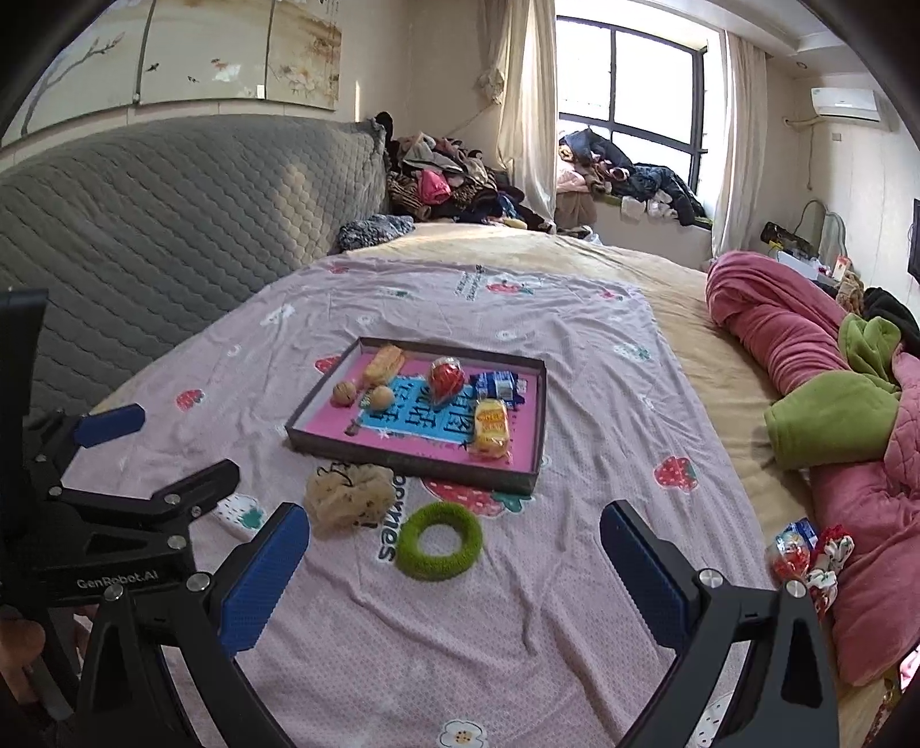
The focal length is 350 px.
[request] Give three numbers, x, y, z, in mm: the position of the yellow snack pack relative to the camera, with axes x right, y down, z forward.
[reply] (39, 23, 415)
